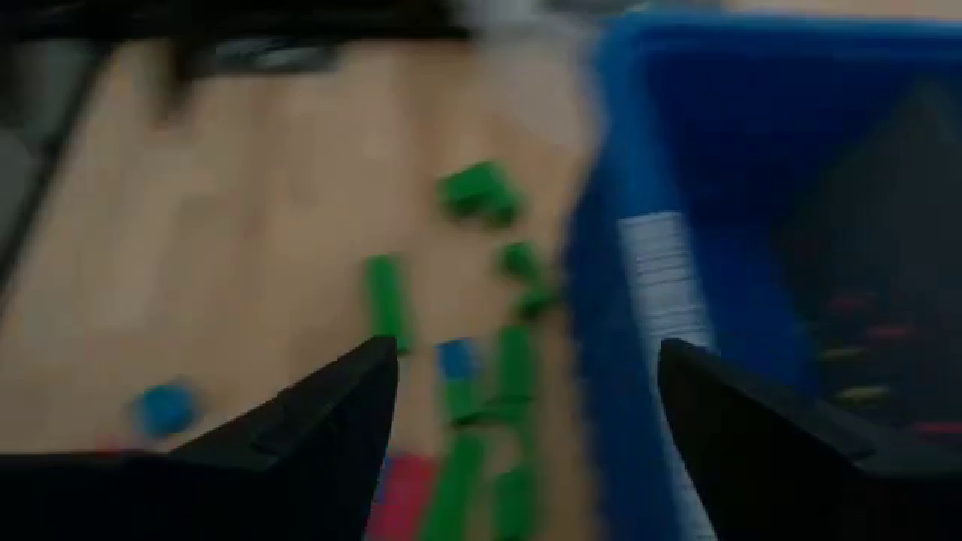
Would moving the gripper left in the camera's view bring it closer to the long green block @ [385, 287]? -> yes
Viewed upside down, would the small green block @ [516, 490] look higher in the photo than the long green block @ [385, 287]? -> yes
